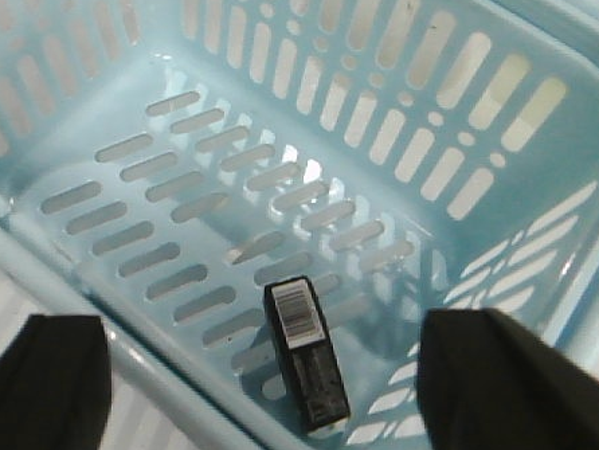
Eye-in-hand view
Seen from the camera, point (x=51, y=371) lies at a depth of 9.4 centimeters.
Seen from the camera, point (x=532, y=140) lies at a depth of 32.4 centimeters.
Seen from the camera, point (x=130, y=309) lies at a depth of 20.2 centimeters.
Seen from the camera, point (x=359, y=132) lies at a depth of 40.1 centimeters.
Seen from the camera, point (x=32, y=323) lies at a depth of 10.6 centimeters.
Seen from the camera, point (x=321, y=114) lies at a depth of 41.1 centimeters.
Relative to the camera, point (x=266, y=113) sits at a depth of 44.0 centimeters.
